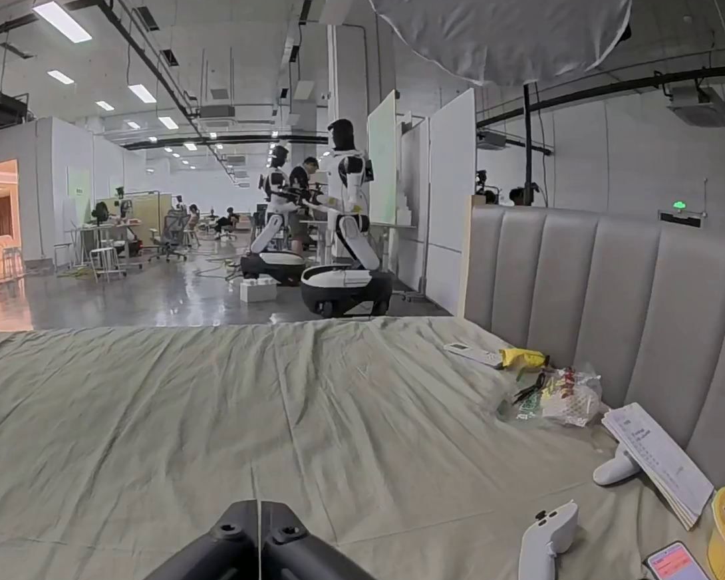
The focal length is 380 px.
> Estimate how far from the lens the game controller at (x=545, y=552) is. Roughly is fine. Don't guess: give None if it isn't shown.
0.3m
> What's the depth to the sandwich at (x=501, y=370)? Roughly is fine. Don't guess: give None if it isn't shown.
None
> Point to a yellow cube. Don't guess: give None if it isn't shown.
None
